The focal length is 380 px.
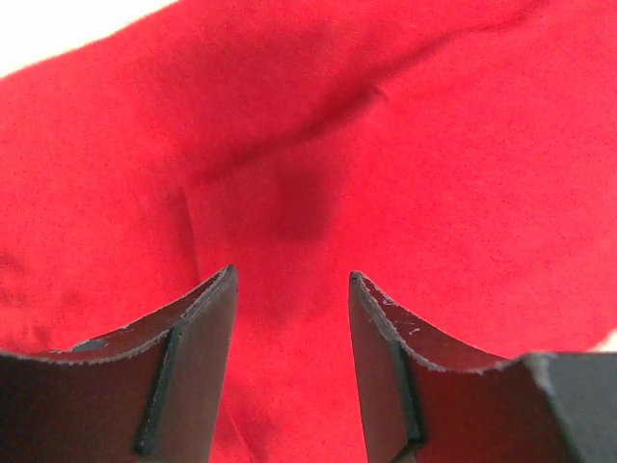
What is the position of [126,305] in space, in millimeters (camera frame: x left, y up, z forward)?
(91, -36, 189)

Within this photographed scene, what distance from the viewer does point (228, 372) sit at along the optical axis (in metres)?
0.221

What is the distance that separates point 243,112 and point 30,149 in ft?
0.298

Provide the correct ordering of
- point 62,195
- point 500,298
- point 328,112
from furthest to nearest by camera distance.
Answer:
1. point 500,298
2. point 328,112
3. point 62,195

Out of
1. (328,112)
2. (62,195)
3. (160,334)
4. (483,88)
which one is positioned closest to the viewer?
(160,334)

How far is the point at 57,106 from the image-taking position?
153mm

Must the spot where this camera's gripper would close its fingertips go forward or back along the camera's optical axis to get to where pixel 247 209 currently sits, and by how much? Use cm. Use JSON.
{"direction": "forward", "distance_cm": 4.6}

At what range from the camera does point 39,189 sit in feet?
0.526

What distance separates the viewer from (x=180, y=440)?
0.282 feet

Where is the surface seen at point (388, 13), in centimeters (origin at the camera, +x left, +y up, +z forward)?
(-4.1, 11.0, 18.7)

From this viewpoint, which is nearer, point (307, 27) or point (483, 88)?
point (307, 27)

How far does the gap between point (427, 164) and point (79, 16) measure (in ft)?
0.617

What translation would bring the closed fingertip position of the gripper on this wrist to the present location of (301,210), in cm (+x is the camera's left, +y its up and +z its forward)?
(-0.3, 3.0, 5.5)

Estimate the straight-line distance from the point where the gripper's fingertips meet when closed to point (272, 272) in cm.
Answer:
6.4

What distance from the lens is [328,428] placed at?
0.877 feet

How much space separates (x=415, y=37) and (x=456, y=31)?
0.085 ft

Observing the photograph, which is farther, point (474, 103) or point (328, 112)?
point (474, 103)

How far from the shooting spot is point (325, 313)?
231mm

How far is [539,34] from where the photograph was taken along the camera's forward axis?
22.7 cm

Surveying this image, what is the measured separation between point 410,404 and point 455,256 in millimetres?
214

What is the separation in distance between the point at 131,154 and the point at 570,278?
34.0cm

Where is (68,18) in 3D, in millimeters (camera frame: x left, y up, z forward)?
(97, 88, 152)

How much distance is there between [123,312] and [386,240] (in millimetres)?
151

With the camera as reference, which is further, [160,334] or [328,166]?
[328,166]

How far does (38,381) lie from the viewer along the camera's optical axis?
0.045m

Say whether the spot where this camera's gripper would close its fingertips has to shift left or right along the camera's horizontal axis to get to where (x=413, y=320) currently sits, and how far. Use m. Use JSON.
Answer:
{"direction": "right", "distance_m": 0.032}

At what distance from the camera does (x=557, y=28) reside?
0.758 ft
